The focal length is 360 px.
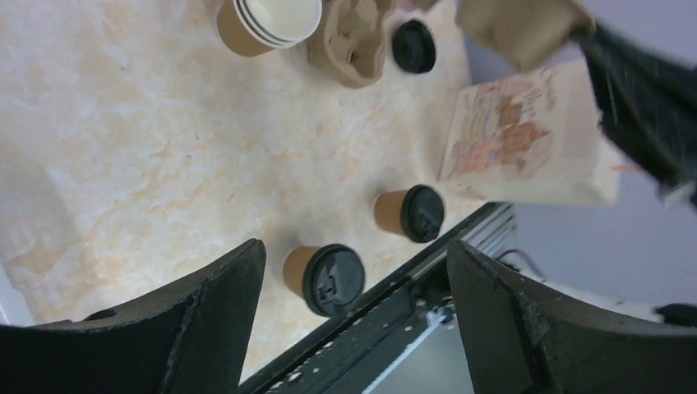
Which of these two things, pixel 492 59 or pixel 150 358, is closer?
pixel 150 358

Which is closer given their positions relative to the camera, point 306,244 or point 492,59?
point 306,244

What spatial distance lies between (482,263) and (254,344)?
43.5 centimetres

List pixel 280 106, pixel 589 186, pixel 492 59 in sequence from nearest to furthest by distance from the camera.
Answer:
pixel 280 106 → pixel 589 186 → pixel 492 59

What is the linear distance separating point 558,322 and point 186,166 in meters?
0.417

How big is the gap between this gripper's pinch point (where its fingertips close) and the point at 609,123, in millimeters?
242

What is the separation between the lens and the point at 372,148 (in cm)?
59.4

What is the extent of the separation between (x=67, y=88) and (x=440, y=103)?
588 millimetres

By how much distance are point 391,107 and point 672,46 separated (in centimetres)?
47.6

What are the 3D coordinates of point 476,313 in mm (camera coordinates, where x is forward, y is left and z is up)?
(111, -38, -37)

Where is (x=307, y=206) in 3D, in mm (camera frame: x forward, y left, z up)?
(515, 67, -13)

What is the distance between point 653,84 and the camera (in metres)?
0.221

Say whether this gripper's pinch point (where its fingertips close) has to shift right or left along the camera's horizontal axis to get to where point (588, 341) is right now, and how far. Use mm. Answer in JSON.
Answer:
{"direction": "right", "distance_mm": 39}

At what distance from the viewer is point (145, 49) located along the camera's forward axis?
1.241 ft

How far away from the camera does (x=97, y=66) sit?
352 mm

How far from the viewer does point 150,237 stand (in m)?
0.386

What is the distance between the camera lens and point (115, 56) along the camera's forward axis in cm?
36.1

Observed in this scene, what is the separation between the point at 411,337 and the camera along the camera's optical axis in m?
0.658

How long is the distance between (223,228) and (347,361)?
29.9 centimetres

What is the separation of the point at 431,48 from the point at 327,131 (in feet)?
0.894

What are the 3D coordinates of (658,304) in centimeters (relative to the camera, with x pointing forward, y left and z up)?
(73.8, -64.1, -22.7)

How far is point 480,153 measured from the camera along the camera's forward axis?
664 mm

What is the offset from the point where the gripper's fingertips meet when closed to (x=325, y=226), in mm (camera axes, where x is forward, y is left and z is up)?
(387, 43, -26)

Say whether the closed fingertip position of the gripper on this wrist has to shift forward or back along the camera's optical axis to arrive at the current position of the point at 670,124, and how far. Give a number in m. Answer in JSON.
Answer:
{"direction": "forward", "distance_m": 0.066}

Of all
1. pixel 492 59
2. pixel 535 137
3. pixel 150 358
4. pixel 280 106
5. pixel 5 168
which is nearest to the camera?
pixel 150 358

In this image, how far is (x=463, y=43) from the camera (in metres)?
0.755

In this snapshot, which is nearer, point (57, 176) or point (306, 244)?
point (57, 176)
